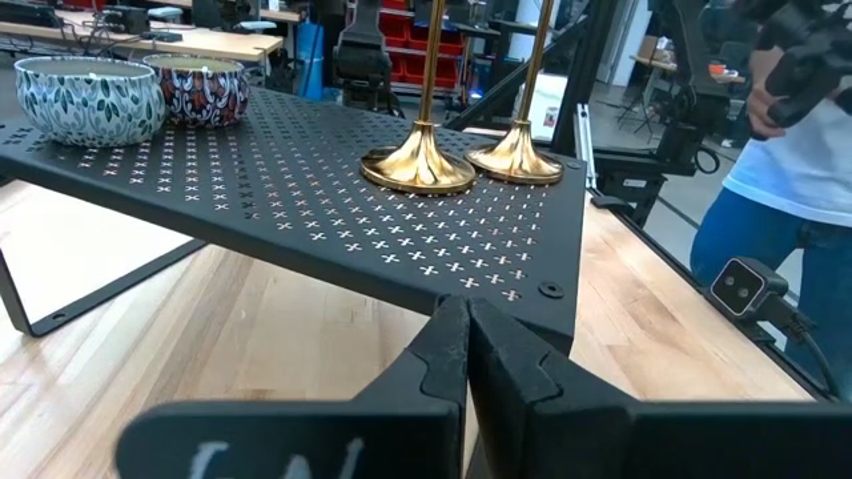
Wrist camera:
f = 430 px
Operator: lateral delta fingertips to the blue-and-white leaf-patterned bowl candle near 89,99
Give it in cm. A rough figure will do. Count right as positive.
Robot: -18
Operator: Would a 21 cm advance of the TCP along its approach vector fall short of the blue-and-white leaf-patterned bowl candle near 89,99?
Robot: no
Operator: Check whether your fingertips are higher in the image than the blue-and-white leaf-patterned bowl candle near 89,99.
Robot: no
